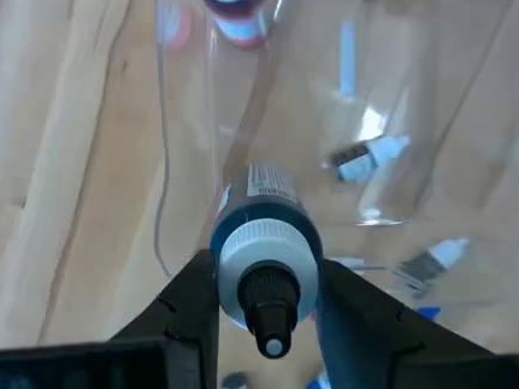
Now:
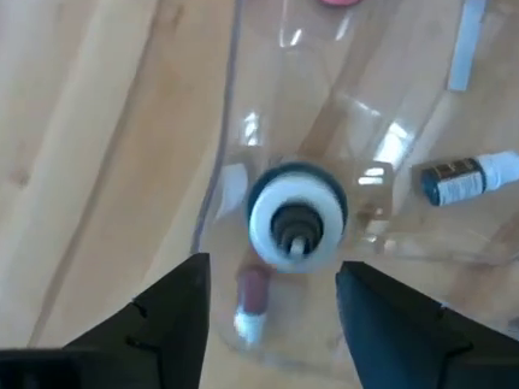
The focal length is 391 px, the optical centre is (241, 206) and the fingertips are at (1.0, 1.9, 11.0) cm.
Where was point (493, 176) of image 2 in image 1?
[379, 156]
